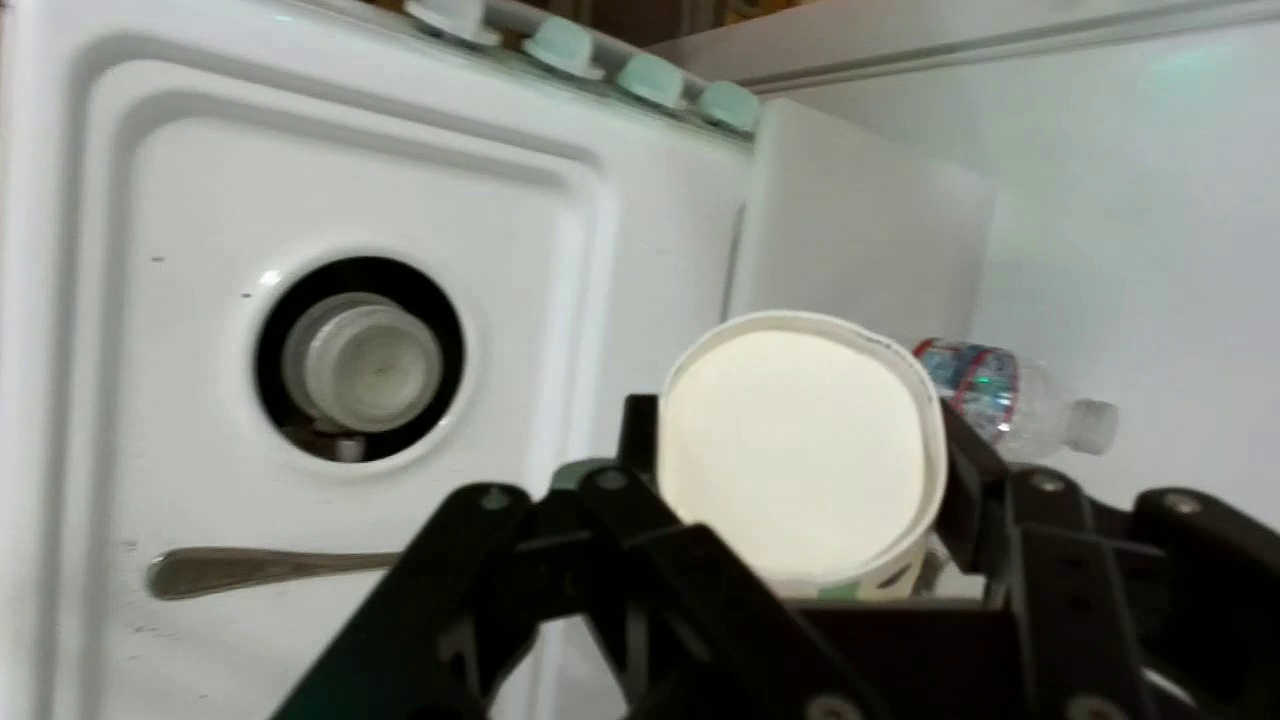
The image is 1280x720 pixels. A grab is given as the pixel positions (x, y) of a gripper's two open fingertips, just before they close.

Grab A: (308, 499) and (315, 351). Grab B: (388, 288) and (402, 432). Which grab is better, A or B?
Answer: B

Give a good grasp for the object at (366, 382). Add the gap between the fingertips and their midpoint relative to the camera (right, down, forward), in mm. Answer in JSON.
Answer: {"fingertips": [[320, 446], [405, 289]], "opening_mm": 84, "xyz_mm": [-134, 2, 350]}

